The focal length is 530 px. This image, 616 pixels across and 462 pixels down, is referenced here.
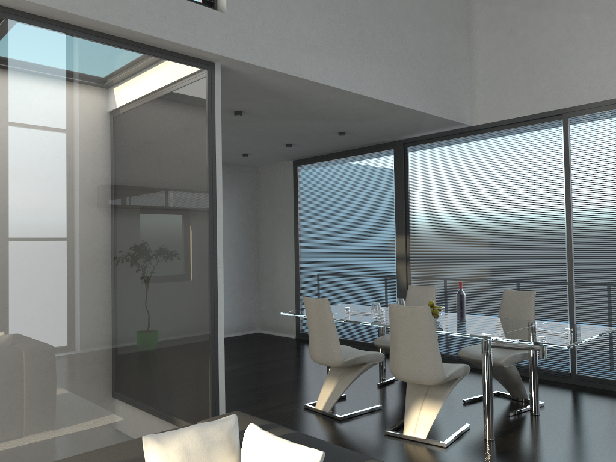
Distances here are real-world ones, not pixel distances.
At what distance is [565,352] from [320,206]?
3.74 metres

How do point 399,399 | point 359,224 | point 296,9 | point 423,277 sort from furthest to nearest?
point 359,224, point 423,277, point 399,399, point 296,9

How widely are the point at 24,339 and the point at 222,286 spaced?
1298mm

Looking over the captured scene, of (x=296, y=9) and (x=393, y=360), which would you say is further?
(x=296, y=9)

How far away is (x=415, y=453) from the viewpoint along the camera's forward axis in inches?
139

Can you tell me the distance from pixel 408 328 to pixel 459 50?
352 cm

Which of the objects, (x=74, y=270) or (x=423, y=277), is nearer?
(x=74, y=270)

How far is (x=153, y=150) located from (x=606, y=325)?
4.31 m

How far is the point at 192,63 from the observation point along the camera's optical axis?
3663mm

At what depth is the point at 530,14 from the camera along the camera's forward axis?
5513 millimetres

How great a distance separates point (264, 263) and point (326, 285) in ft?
4.63

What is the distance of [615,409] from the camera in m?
4.38

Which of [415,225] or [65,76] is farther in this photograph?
[415,225]

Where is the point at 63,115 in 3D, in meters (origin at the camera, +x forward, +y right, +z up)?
(3.06, -1.40, 0.66)

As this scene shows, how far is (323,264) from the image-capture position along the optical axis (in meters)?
7.67

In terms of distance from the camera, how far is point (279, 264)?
329 inches

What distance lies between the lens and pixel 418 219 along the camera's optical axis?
6.52 meters

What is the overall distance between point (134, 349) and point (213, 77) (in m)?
1.92

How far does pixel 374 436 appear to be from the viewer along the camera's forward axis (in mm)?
3860

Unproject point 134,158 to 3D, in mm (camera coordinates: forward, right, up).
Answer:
(3351, -1090, 455)

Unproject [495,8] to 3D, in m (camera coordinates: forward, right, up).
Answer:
(5.79, 2.04, 2.42)

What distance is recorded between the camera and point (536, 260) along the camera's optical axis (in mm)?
5480

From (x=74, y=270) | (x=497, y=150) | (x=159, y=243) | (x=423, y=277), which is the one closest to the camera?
(x=74, y=270)
